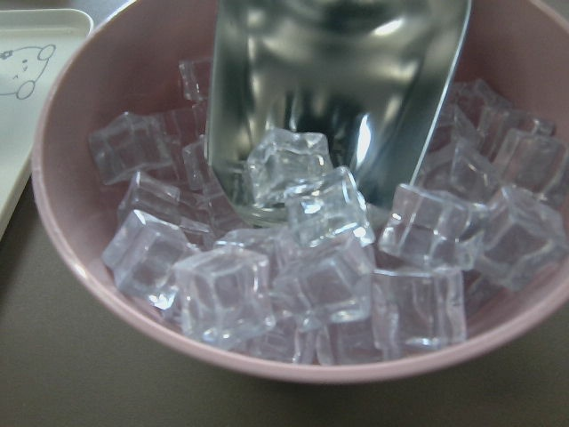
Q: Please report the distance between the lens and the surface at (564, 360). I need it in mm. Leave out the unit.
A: 181
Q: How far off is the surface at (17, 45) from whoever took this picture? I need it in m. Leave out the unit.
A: 0.304
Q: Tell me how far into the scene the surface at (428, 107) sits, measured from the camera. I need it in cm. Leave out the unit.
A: 17.2
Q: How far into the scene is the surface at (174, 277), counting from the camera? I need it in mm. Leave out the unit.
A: 141
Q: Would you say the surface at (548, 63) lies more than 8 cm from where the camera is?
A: Yes.
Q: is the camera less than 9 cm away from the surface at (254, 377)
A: No.
